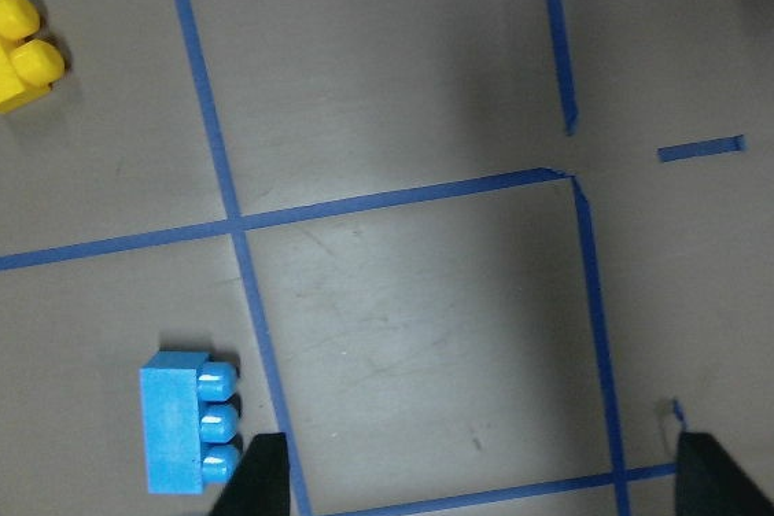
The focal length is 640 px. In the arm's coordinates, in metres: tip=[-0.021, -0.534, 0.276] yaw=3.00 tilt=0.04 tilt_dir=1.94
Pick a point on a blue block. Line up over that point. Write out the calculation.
Blue block: at (188, 431)
Where the gripper would land: (449, 234)
Error right in the image ≈ -0.183 m
Error up in the image ≈ -0.129 m
Image right, in the arm's axes = (cos(yaw), sin(yaw)) = (cos(3.00), sin(3.00)) = (-0.990, 0.141)
Image up, in the arm's axes = (-sin(yaw), cos(yaw)) = (-0.141, -0.990)
Move = error right · image right + error up · image up = -0.183 · (-0.990, 0.141) + (-0.129) · (-0.141, -0.990) = (0.199, 0.102) m
Target = tip + move = (-0.021, -0.534) + (0.199, 0.102) = (0.178, -0.432) m
Distance to move = √(0.199² + 0.102²) = 0.224 m
Lined up to begin with (within 0.02 m)? 0.224 ≥ 0.02, so no
